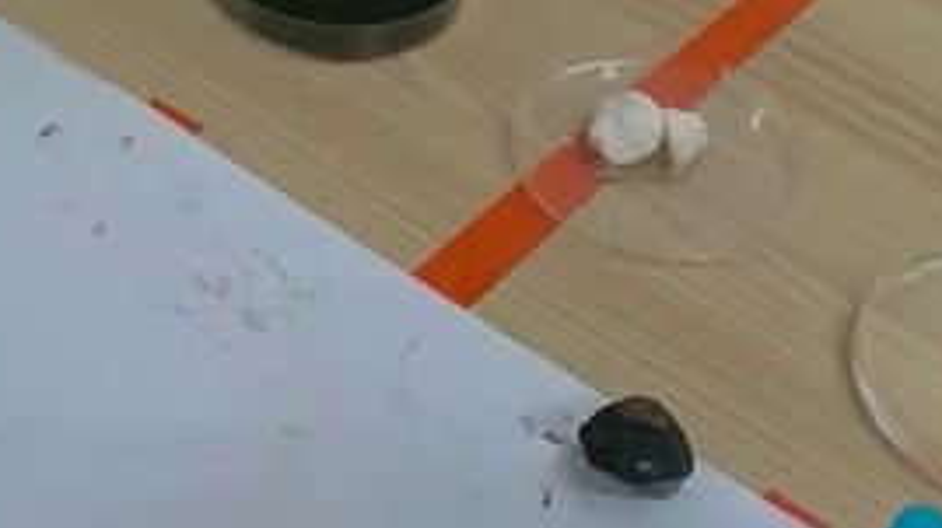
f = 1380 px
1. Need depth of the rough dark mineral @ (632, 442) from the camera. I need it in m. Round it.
It's 0.34 m away.
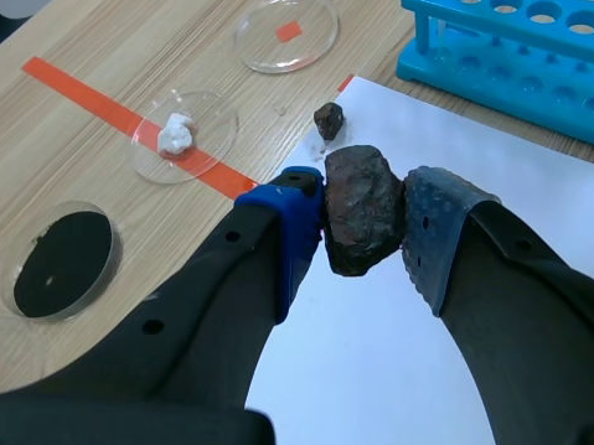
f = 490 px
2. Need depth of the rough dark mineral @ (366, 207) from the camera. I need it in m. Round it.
It's 0.13 m away.
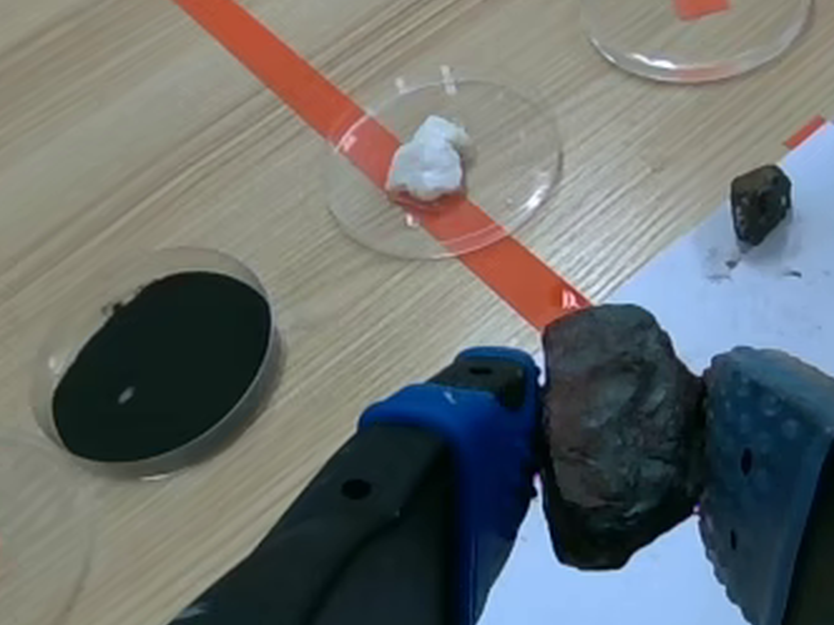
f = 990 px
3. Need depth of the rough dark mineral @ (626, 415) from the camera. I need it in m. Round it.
It's 0.13 m away.
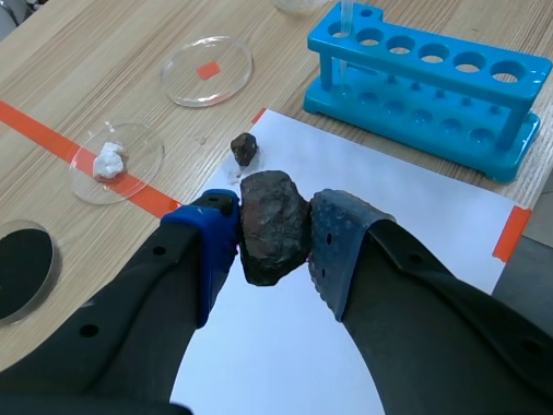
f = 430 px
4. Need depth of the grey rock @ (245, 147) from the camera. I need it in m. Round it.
It's 0.34 m away.
